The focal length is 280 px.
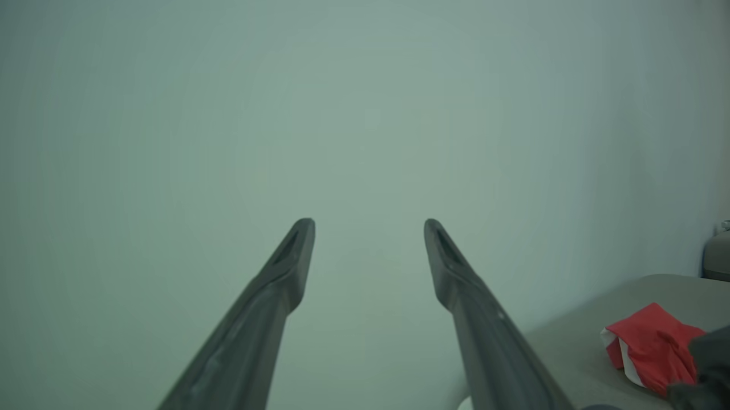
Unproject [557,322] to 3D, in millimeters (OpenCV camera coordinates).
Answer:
(534, 295, 759)

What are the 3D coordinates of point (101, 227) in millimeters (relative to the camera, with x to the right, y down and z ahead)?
(-341, 13, 337)

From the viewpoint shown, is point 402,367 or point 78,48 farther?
point 402,367

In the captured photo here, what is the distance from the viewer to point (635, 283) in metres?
0.920

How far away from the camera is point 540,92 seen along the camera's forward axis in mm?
666

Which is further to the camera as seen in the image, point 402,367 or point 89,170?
point 402,367

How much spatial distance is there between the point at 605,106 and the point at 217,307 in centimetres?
110.4

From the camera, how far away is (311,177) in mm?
456

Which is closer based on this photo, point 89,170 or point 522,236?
point 89,170

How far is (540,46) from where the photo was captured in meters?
0.654

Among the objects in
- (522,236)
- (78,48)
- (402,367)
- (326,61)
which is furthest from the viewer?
(522,236)

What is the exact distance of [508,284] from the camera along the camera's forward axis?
27.20 inches

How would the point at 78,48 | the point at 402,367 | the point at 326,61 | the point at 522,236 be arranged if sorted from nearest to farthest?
the point at 78,48 < the point at 326,61 < the point at 402,367 < the point at 522,236

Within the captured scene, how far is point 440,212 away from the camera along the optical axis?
1.913 feet

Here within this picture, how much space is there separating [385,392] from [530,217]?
0.548m

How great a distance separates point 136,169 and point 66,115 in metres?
0.095

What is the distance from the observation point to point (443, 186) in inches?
22.84

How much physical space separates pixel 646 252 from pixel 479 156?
36.66 inches

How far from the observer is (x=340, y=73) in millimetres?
458

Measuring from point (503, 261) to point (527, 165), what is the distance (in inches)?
9.74

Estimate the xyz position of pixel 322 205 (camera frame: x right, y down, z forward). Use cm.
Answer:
(-7.6, -2.0, 46.8)

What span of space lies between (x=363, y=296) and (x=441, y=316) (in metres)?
0.204

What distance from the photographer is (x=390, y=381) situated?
0.547 m
